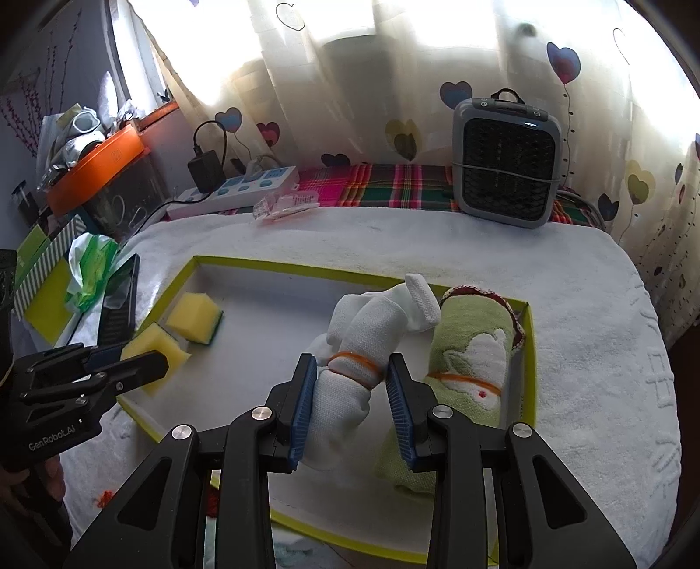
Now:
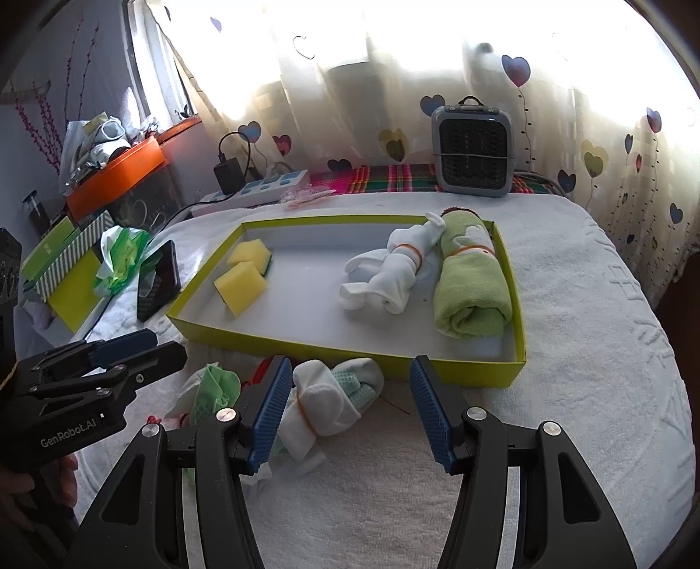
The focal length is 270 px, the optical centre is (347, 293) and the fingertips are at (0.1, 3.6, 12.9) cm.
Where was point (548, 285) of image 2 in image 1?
[576, 395]
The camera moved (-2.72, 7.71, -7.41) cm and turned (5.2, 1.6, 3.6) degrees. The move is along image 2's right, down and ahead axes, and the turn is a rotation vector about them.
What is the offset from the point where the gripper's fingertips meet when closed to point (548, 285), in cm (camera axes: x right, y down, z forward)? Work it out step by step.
In image 1: (576, 395)
Lens distortion: too large to triangulate
Depth by eye ≈ 19.4 cm
Right of the camera ≈ 18.1 cm
Down from the camera ≈ -0.7 cm
From the fingertips = (right, down, depth) − fingertips = (18.1, -0.7, 19.4) − (0.1, 3.6, 12.9) = (18.0, -4.3, 6.5) cm
Would the fingertips close on that exact spot? no
